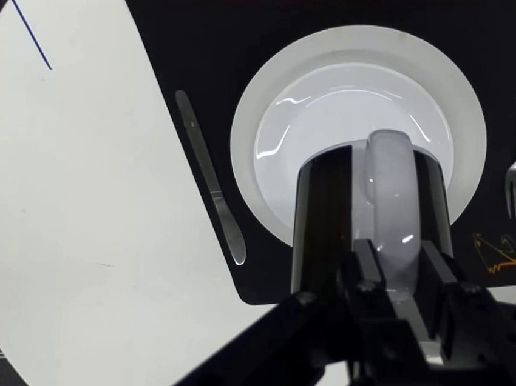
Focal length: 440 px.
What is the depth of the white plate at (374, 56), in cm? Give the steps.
Physical size ≈ 23.4 cm
Edge pixels: (230, 148), (481, 111)
Apparent size = √((481 − 230)² + (148 − 111)²) = 254 px
Depth = focal length × physical size ÷ apparent size = 440 × 23.4 ÷ 254 = 40.5 cm
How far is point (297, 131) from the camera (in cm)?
42.4
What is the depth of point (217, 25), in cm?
39.2
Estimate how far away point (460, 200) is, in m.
0.441
